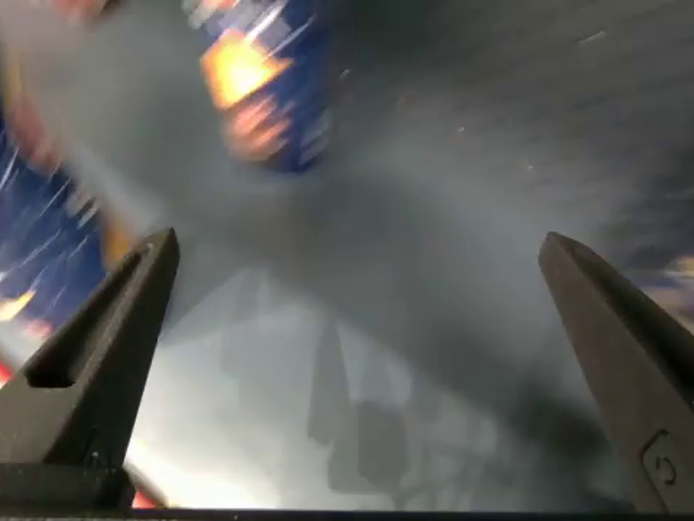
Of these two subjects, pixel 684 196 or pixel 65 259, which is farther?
pixel 684 196

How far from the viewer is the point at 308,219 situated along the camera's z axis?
0.359m

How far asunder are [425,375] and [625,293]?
0.225 meters

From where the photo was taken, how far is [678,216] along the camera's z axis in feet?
0.999

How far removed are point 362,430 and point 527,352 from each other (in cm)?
12.4

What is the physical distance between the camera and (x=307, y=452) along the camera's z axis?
0.281 metres

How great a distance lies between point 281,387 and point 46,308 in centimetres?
14.3

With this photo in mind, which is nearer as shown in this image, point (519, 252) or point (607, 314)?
point (607, 314)

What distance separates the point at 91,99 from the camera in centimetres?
41.2

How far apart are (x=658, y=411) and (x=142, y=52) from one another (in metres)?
0.501

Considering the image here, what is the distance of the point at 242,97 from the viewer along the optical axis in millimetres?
285

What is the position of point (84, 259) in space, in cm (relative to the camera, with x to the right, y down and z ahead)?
(-11.4, 0.0, 20.0)

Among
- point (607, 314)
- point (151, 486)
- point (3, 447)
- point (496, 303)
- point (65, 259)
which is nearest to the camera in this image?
point (3, 447)

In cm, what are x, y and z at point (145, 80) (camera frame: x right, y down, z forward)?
(-18.7, -16.7, 42.8)

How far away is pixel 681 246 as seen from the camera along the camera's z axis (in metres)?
0.301

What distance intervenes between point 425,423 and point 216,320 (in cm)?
15.2

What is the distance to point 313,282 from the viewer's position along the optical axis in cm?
33.7

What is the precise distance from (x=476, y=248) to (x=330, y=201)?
0.115 m

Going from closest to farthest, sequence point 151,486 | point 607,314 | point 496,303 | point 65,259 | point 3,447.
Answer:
1. point 3,447
2. point 607,314
3. point 65,259
4. point 151,486
5. point 496,303

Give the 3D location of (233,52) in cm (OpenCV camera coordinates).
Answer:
(-6.4, -11.7, 26.2)

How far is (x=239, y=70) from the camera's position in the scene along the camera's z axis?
26.9 cm

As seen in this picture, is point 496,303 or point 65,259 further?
point 496,303

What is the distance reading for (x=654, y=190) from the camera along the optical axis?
12.30 inches
